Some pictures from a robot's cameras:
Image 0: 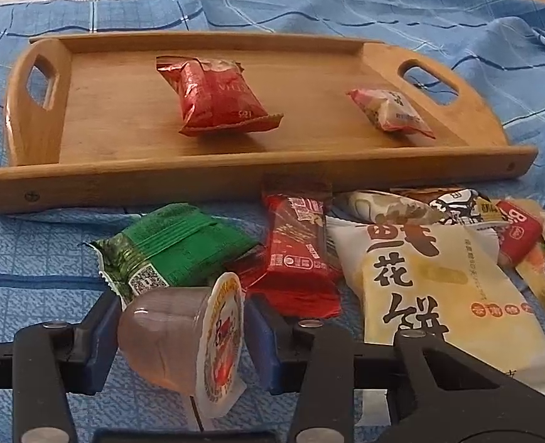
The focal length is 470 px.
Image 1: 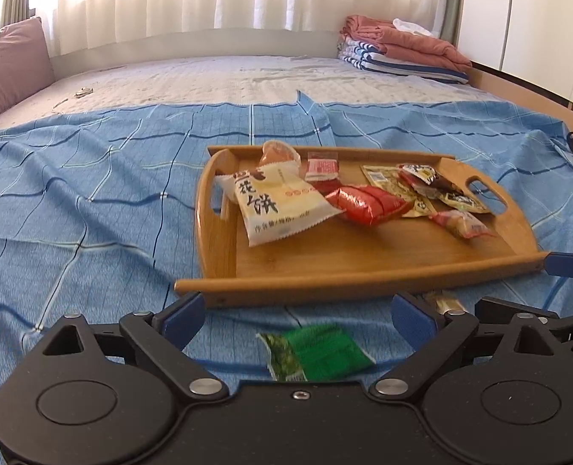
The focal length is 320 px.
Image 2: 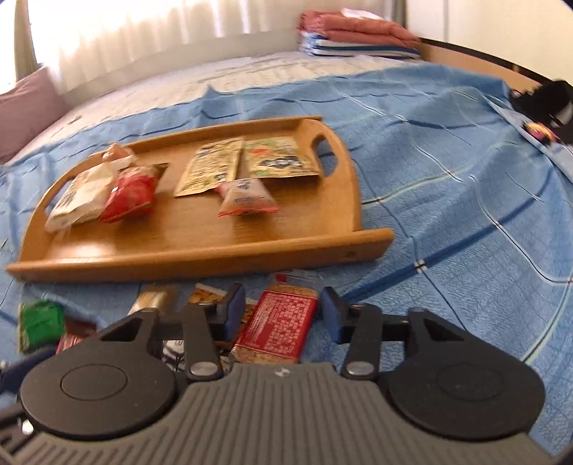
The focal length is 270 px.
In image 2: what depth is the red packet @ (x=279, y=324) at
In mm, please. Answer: 126 mm.
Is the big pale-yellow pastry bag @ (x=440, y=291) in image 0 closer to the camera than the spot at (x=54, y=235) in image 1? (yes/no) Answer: Yes.
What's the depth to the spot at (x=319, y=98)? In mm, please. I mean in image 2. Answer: 483 mm.
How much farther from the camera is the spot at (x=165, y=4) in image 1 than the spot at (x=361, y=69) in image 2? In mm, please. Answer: 377 mm.
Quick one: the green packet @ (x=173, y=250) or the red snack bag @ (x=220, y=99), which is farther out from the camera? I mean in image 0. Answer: The red snack bag.
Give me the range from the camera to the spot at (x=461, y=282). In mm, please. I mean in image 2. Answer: 157 mm.
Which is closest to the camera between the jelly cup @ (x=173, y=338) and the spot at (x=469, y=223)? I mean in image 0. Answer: The jelly cup @ (x=173, y=338).
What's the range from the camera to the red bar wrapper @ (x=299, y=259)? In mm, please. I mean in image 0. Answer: 195 mm.
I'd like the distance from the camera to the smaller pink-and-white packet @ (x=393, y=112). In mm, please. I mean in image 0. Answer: 319 mm.
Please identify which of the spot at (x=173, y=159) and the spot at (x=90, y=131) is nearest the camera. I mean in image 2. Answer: The spot at (x=173, y=159).
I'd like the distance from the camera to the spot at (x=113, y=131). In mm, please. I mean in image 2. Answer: 473 mm.
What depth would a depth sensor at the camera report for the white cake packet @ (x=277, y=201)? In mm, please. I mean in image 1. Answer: 293 mm.
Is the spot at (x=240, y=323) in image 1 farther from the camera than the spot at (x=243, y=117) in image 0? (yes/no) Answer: No.
